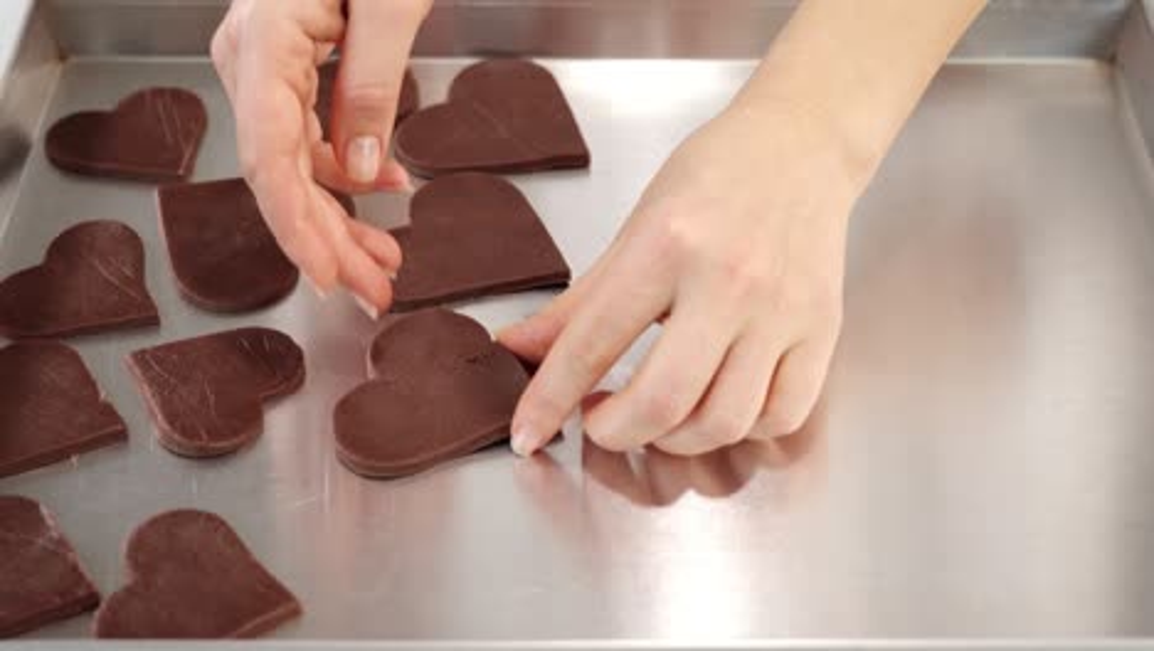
depth at the heart-shaped chocolate cookie seen at (193, 585) - 0.89m
relative depth pixel (1115, 38) wrt pixel (763, 351) - 0.22m
pixel (171, 366) depth estimate - 0.97m
